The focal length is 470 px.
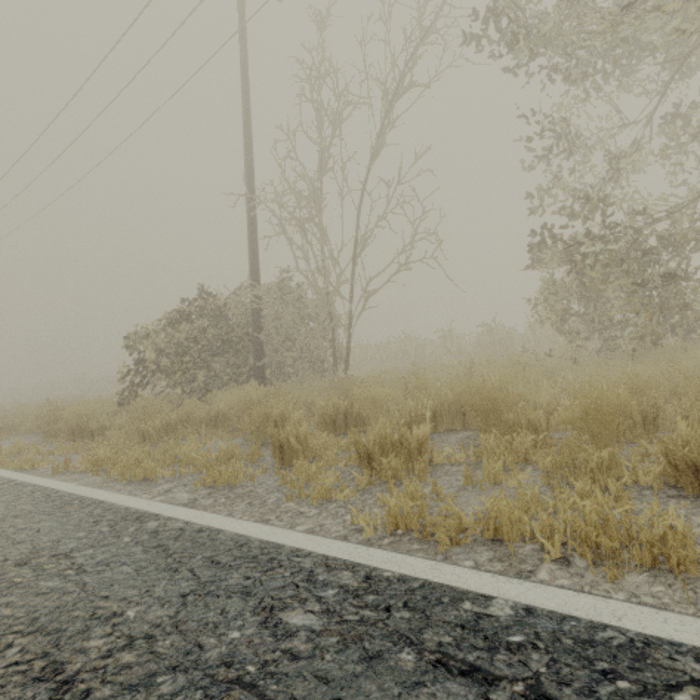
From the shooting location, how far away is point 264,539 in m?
2.20

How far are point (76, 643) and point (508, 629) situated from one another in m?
1.19

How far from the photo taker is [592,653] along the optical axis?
1198mm

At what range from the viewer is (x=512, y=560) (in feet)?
6.69

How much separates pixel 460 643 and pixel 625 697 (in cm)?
37

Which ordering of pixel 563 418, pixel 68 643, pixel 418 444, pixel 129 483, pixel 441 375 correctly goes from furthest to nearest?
1. pixel 441 375
2. pixel 129 483
3. pixel 418 444
4. pixel 563 418
5. pixel 68 643

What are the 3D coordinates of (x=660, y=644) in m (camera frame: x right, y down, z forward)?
(0.74, 0.69, 1.21)

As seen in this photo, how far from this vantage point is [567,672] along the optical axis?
3.72 ft

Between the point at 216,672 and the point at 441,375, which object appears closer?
the point at 216,672

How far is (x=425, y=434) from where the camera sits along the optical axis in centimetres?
385

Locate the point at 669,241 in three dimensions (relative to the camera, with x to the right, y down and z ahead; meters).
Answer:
(5.57, -1.92, 8.18)

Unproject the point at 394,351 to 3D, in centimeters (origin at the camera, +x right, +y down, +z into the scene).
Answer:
(192, -3, 2080)

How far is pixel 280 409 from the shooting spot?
19.6 ft

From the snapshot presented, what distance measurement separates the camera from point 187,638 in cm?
139

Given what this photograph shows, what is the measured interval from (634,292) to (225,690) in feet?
25.2

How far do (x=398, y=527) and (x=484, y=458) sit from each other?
5.03ft

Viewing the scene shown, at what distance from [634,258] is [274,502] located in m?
7.93

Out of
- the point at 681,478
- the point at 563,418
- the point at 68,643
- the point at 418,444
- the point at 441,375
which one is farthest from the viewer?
the point at 441,375

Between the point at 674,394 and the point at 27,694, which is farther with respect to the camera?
the point at 674,394

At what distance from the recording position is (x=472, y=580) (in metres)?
1.63

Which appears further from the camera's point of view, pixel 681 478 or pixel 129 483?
pixel 129 483

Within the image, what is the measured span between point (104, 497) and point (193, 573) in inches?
72.2

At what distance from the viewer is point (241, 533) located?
7.59 ft
